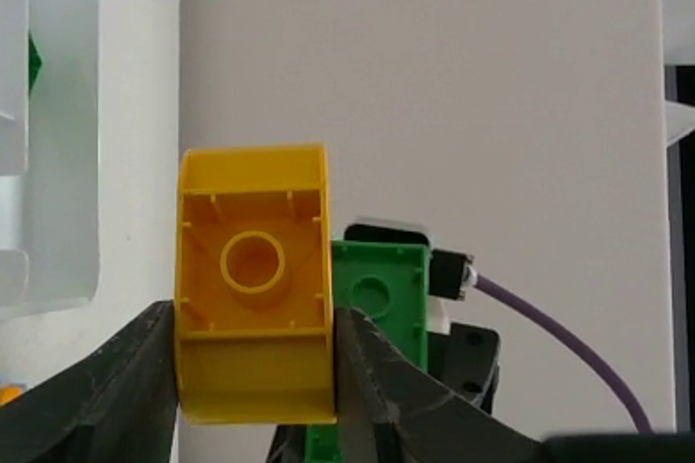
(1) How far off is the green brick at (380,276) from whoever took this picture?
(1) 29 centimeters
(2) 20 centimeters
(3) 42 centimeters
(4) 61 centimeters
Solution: (2)
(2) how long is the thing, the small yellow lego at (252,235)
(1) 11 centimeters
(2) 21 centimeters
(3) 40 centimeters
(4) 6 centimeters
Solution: (4)
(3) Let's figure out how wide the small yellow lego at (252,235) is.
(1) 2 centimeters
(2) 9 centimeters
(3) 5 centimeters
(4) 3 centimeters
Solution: (4)
